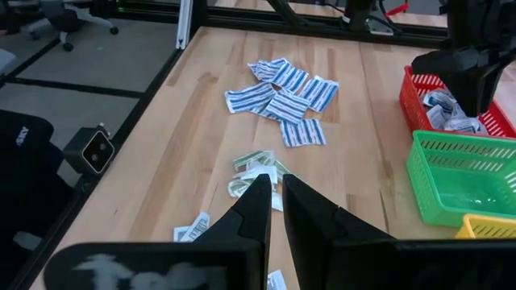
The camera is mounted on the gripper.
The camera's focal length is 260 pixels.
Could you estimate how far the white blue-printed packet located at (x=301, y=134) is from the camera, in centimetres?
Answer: approximately 40 centimetres
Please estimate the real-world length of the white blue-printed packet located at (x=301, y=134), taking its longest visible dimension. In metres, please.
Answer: approximately 0.06 metres
